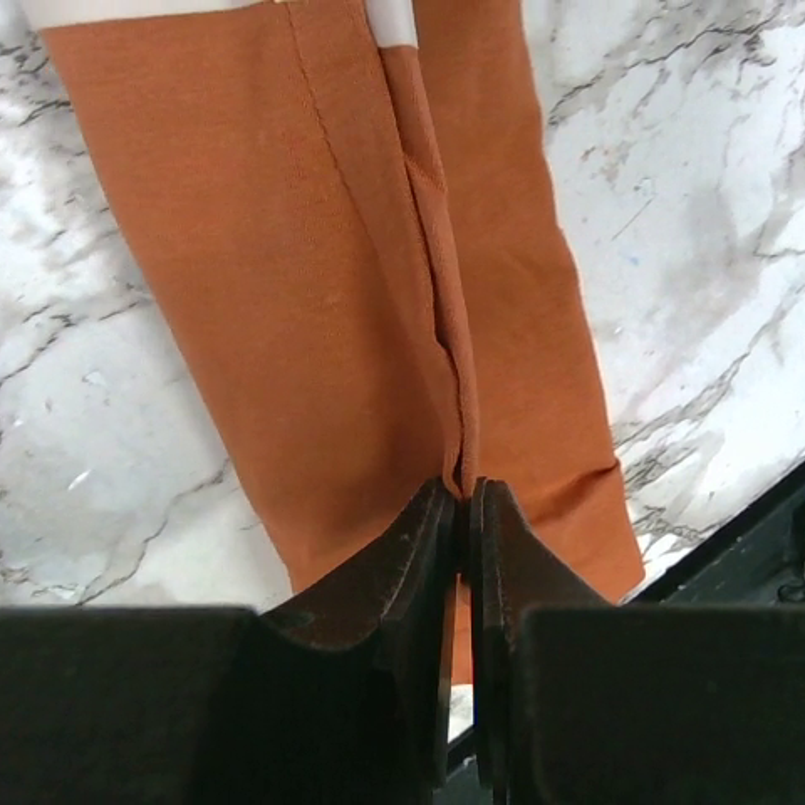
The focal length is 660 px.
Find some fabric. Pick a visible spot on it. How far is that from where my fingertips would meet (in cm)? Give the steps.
Where the fingertips would meet: pixel (467, 494), depth ~ 14.9 cm
Fabric: pixel (332, 202), depth ~ 13.2 cm
Forward = object depth - fingertip depth = 13.2 - 14.9 = -1.7 cm
Right of the fingertips ~ -2.6 cm
Down from the fingertips ~ -6.1 cm
Total distance = sqrt(forward**2 + right**2 + down**2) = sqrt((-1.7)**2 + (-2.6)**2 + (-6.1)**2) = 6.8 cm
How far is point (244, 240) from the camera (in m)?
0.130
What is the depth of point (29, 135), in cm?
11.7
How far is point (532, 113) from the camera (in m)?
0.160
